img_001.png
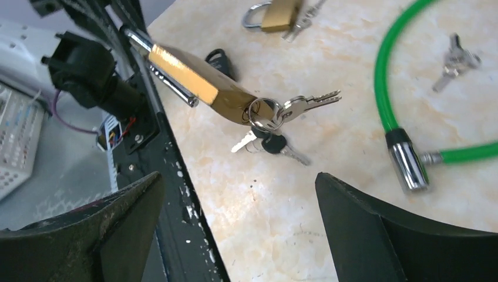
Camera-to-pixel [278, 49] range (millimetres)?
370mm
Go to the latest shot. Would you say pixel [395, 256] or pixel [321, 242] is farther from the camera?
pixel [321, 242]
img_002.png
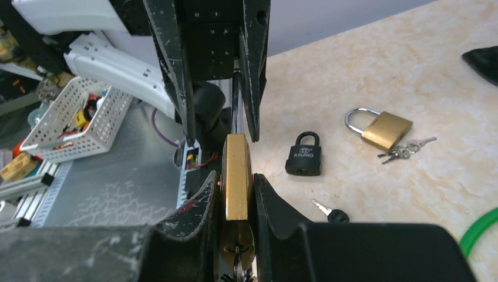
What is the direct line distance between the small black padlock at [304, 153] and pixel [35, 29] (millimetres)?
430mm
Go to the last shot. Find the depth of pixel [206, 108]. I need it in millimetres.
422mm
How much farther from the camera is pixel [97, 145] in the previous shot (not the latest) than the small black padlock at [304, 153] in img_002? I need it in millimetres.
64mm
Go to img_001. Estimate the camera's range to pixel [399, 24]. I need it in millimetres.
282mm
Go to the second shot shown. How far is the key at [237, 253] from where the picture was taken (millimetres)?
99mm
